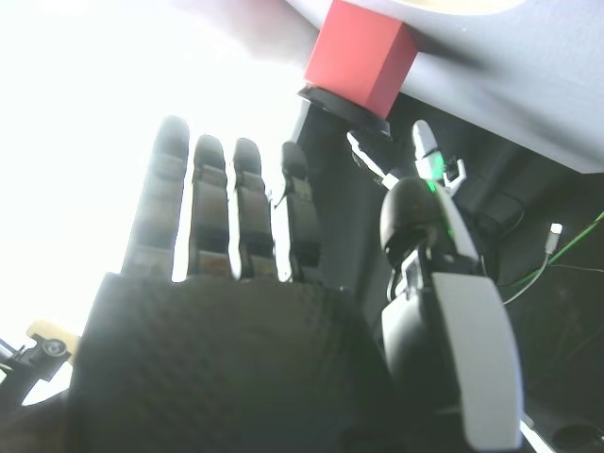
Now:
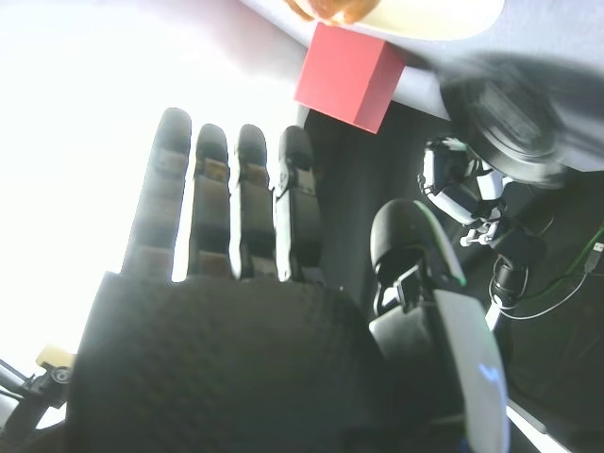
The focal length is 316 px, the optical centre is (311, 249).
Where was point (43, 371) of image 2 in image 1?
[34, 343]
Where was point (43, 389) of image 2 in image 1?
[33, 361]
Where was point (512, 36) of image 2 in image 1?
[540, 17]
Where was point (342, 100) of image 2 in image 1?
[354, 81]
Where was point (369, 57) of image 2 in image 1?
[384, 37]
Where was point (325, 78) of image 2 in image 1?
[337, 58]
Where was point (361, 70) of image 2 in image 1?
[376, 51]
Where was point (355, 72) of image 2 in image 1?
[369, 53]
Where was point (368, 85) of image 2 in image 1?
[382, 67]
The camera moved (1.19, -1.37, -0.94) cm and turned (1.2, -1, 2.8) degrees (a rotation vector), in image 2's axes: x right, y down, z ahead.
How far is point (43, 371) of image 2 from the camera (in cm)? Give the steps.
In image 1: (34, 343)
Lens distortion: too large to triangulate
Depth ≈ 33.8 cm
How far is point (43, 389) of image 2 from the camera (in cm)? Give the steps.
In image 1: (33, 361)
Lens distortion: too large to triangulate
Depth ≈ 33.0 cm
